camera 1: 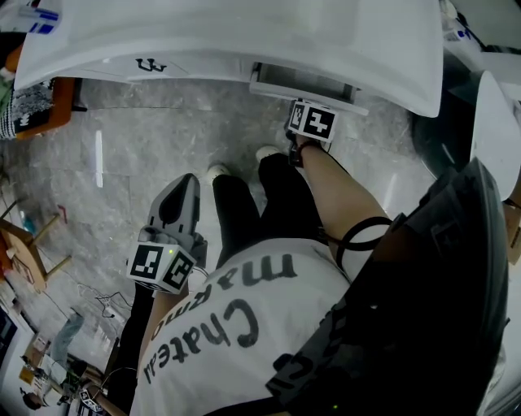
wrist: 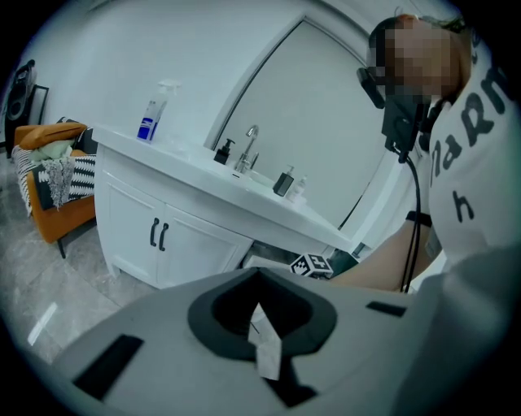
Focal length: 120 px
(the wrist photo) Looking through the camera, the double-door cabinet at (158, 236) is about 34.2 centimeters away.
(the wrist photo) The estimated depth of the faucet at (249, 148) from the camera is 64.3 centimeters.
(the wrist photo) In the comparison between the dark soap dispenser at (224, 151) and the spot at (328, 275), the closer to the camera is the spot at (328, 275).
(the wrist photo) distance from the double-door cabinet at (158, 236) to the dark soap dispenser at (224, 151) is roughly 51.0 centimeters
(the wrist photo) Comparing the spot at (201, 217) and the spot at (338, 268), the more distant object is the spot at (338, 268).
